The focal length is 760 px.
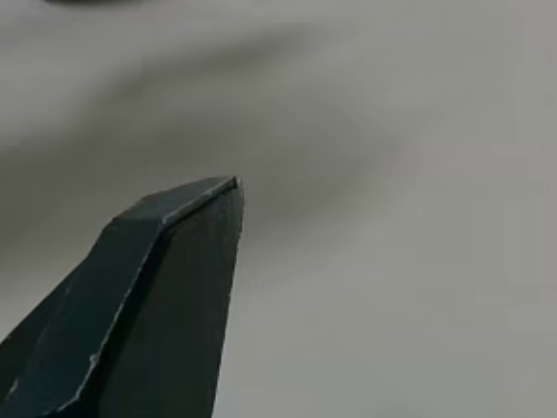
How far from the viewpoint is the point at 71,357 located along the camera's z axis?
2.65 inches

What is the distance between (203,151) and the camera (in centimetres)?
25.1

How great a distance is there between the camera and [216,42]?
292mm

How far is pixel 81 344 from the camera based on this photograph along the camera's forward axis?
0.224 ft

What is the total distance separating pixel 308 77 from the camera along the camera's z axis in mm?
264

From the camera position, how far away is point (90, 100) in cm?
28.3

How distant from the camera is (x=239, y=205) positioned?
106 mm

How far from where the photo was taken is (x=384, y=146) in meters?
0.234

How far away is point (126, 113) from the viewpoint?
0.273 meters
